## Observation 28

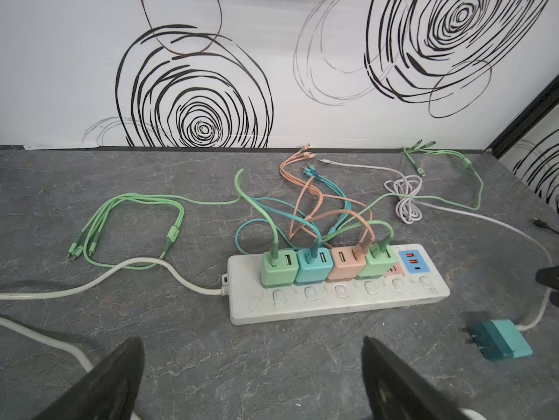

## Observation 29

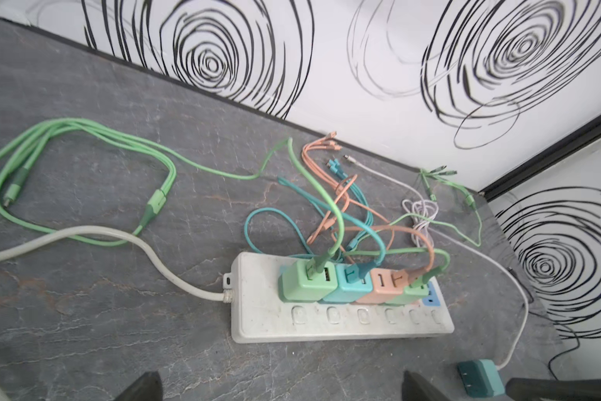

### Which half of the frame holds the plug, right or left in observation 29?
Right

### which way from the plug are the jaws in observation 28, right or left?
Left

